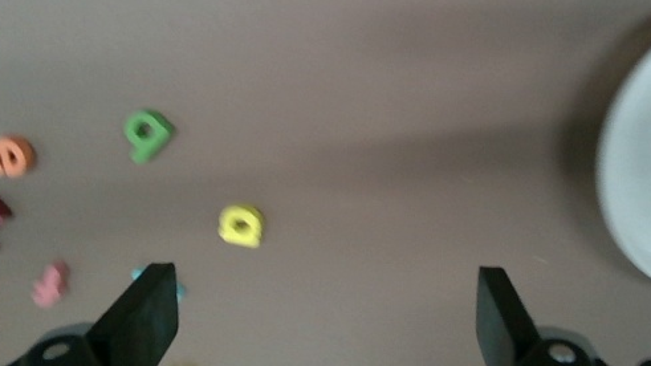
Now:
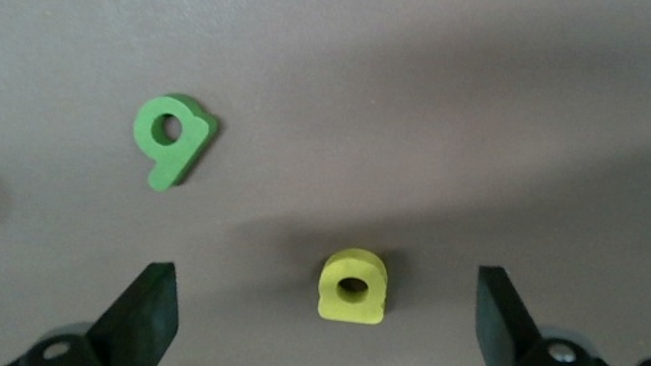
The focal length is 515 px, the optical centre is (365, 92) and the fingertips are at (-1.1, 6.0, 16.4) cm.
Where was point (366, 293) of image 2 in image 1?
[249, 230]
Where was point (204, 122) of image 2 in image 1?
[166, 130]
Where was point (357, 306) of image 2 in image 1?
[244, 237]
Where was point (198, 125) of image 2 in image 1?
[162, 131]
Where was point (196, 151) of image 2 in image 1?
[161, 145]
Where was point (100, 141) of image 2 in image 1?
[104, 131]
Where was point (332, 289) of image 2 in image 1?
[230, 226]
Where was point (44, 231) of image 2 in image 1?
[68, 177]
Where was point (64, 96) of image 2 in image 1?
[83, 101]
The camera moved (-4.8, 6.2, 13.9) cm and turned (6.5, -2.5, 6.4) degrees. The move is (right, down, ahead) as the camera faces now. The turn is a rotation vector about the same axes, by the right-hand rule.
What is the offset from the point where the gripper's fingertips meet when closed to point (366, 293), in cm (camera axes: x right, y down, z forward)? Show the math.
Same point in image 1: (249, 230)
Lens distortion: small
Without the rotation = (249, 230) rotated by (-6.5, 2.5, -6.4) degrees = (288, 305)
Shift in x = 288 - 366 = -78 px
Pixels from centre = 288 - 365 = -77 px
Depth = (focal length · move right - pixels from centre · move ahead) / shift = (515 · (-4.8) - (-77) · 13.9) / (-78) = (-2472 - (-1070.3)) / (-78) = -1401.7 / (-78) = 18.0 cm
Right of the camera = (x - centre x) · depth / focal length = (366 - 365) · 18.0 / 515 = 0.0 cm
Down from the camera = (y - centre y) · depth / focal length = (293 - 92) · 18.0 / 515 = 7.0 cm
From the fingertips = (right, down, depth) - fingertips = (0.0, 7.0, 18.0) - (-1.1, 6.0, 16.4) = (1.1, 1.0, 1.6) cm
Between the fingers? maybe
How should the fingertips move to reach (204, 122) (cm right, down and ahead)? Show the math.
Same point in image 1: (166, 130)
Lens distortion: small
Without the rotation = (166, 130) rotated by (-6.5, 2.5, -6.4) degrees = (197, 209)
Shift in y = 209 - 122 = 87 px
Pixels from centre = 209 - 92 = 117 px
Depth = (focal length · move down - pixels from centre · move ahead) / shift = (515 · 6.2 - 117 · 13.9) / 87 = (3193 - 1626.3) / 87 = 1566.7 / 87 = 18.0 cm
Right of the camera = (x - centre x) · depth / focal length = (204 - 365) · 18.0 / 515 = -5.6 cm
Down from the camera = (y - centre y) · depth / focal length = (122 - 92) · 18.0 / 515 = 1.0 cm
From the fingertips = (right, down, depth) - fingertips = (-5.6, 1.0, 18.0) - (-1.1, 6.0, 16.4) = (-4.5, -5.0, 1.6) cm
Between the fingers? no
